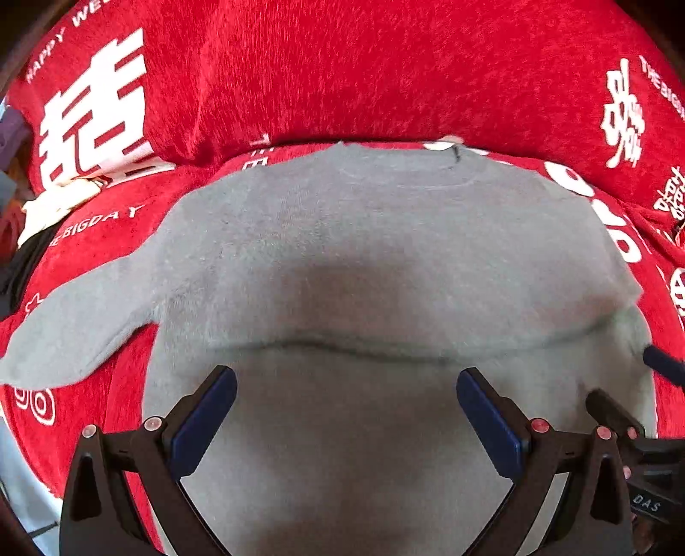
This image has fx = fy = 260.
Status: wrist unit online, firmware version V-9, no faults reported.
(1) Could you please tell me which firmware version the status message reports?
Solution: V-9
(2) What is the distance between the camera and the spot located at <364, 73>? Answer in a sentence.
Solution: The distance between the lens and the spot located at <364, 73> is 207 mm.
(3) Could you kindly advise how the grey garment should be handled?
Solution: Grip the soft fabric gently and lift it slowly so it doesn't stretch or snag.
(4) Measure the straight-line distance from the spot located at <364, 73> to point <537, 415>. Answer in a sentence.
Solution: A string stretched from the spot located at <364, 73> to point <537, 415> would measure 331 mm.
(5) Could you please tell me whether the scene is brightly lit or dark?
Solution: Brightly lit
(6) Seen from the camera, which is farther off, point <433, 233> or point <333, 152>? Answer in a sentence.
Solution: Of the two, point <433, 233> and point <333, 152>, the farther is point <333, 152>.
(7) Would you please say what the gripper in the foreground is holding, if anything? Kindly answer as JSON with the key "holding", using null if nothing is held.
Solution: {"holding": null}
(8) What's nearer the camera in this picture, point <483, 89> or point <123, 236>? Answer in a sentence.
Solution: Measured from the camera, the closer of point <483, 89> and point <123, 236> is point <483, 89>.
